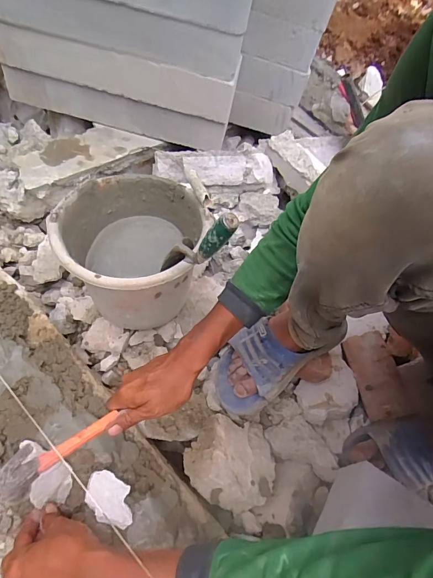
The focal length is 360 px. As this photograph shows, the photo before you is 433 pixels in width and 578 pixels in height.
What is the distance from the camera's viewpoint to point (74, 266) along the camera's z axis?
0.516 meters

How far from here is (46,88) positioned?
3.063 feet

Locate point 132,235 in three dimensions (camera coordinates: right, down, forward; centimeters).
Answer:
(-17.1, -10.9, 72.3)

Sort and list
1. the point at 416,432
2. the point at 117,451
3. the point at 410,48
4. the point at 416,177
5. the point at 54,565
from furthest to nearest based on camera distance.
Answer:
1. the point at 416,432
2. the point at 117,451
3. the point at 54,565
4. the point at 410,48
5. the point at 416,177

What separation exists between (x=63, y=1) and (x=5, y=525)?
0.991 m

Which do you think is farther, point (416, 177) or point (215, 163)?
point (215, 163)

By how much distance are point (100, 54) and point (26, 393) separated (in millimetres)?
769

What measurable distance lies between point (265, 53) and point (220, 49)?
19.6 cm

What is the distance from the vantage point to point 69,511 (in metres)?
0.478

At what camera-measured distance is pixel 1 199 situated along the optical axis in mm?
847

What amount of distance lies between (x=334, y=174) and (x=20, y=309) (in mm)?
593

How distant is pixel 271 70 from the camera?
0.982 metres

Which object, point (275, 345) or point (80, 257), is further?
point (80, 257)

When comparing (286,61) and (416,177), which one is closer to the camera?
(416,177)

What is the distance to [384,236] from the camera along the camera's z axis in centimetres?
21.1

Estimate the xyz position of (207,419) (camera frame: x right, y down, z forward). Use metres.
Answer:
(-0.016, 0.226, 0.618)

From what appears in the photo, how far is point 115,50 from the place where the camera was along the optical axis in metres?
0.818

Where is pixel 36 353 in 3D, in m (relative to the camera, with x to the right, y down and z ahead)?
(-0.295, 0.105, 0.583)

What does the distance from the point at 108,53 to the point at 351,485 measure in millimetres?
995

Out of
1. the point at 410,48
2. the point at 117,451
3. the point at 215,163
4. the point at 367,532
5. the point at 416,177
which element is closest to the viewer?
the point at 416,177

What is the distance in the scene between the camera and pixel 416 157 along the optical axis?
189mm

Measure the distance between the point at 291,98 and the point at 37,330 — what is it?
3.037ft

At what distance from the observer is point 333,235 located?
241 millimetres
